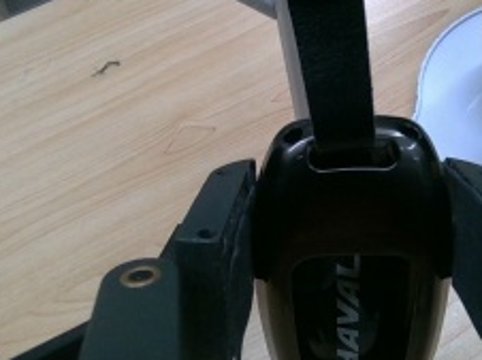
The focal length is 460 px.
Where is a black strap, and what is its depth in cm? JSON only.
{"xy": [327, 9], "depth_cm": 7.6}
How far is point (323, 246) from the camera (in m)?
0.091
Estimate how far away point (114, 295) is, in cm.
6.5
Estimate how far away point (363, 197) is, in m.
0.091
